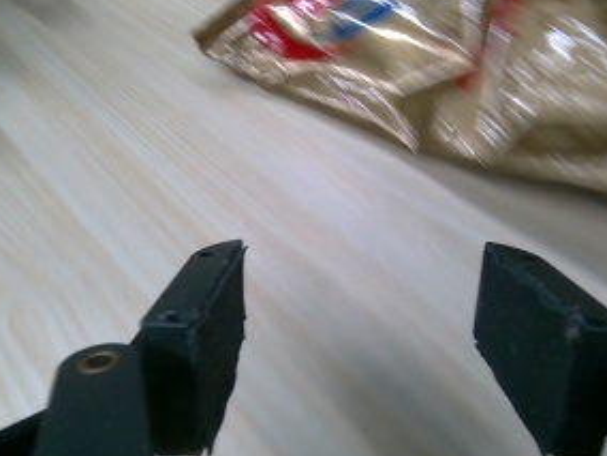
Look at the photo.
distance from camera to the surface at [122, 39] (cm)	22
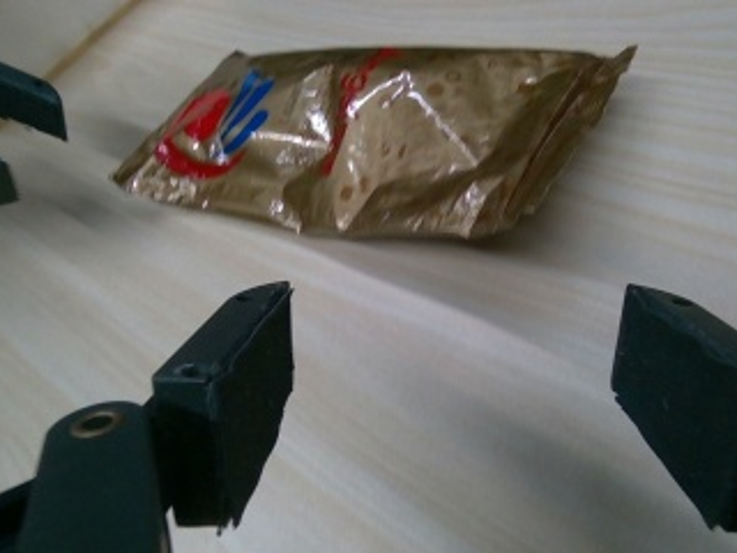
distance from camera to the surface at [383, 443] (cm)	14
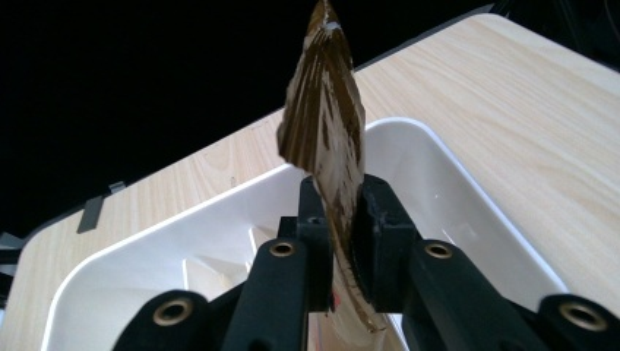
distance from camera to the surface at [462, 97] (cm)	30
